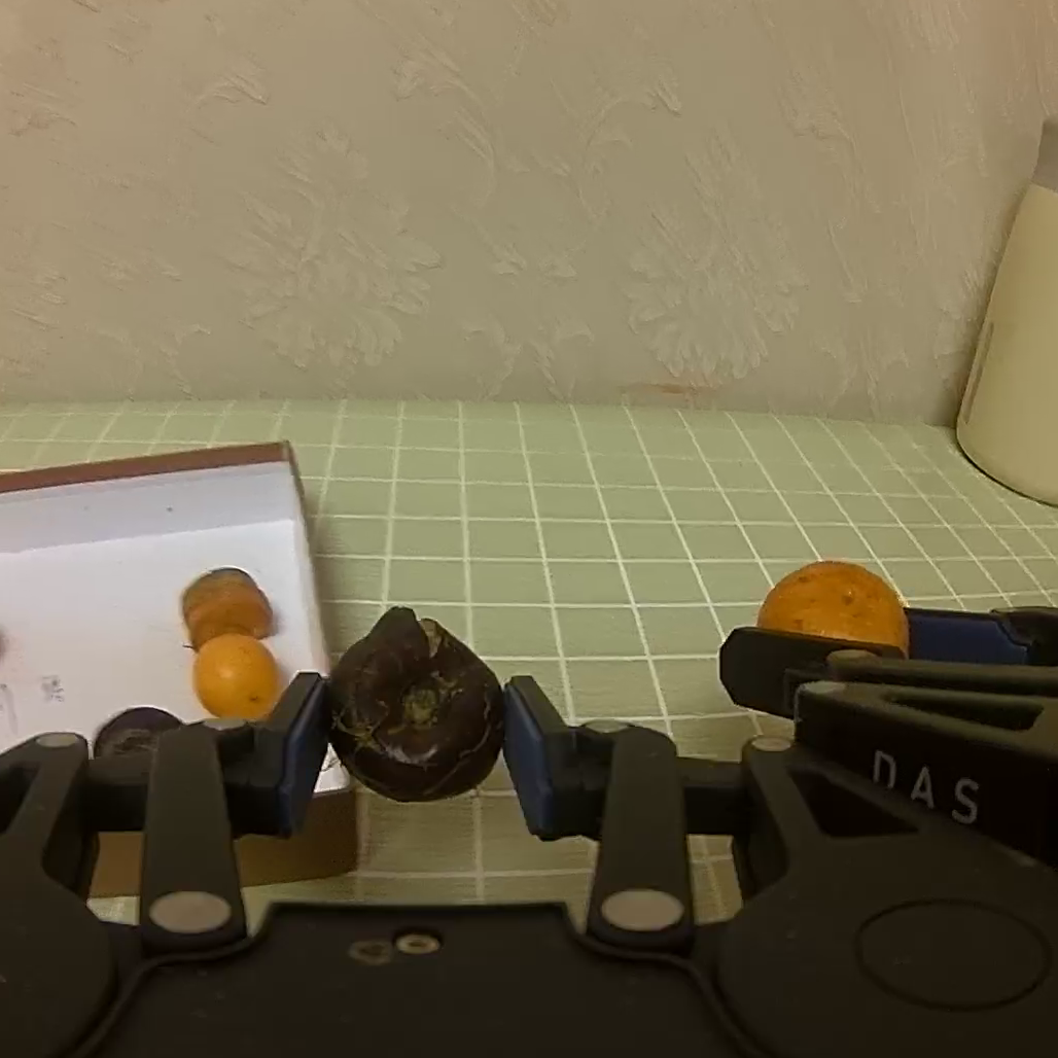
Q1. Measuring how far the dark brown round fruit at (418, 719) is from the cream jug at (1056, 328), with the tape's end hooked on the cream jug at (1056, 328), which way does the tape run across the photo: left or right?
A1. Left

Q2. Compared with the spot now at the image centre, does the shallow white-lined box at (27, 524) slip out of the picture earlier or later when the camera turns right?
A2. Earlier

Q3. If a loop walks image rows from top to bottom, which of the cream jug at (1056, 328) or the dark brown round fruit at (418, 719) does it hit last?
A3. The dark brown round fruit

Q4. With +z pointing forward from the camera, does the cream jug at (1056, 328) have the greater z coordinate compared with the dark brown round fruit at (418, 719)?
A4. Yes

Q5. If the goal is to get the cream jug at (1056, 328) nearer the photo's vertical midline, should I tap its right or left side?
A5. Right

